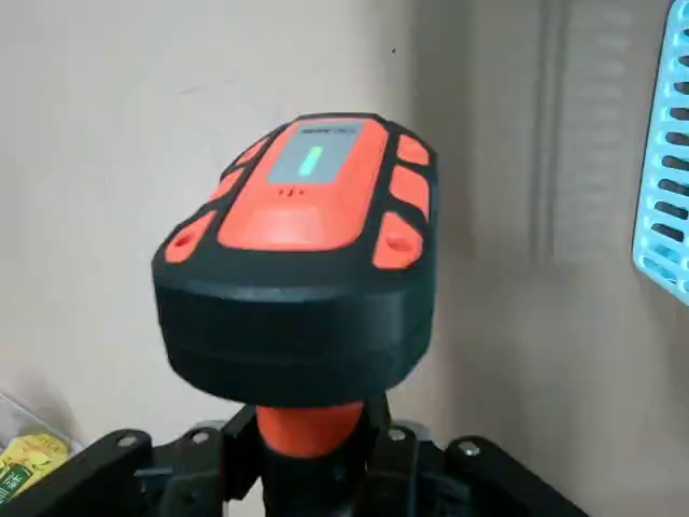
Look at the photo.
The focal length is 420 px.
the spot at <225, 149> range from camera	15 inches
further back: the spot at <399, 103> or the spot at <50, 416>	the spot at <50, 416>
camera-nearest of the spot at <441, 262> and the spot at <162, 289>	the spot at <162, 289>
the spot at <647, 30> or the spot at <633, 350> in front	the spot at <647, 30>
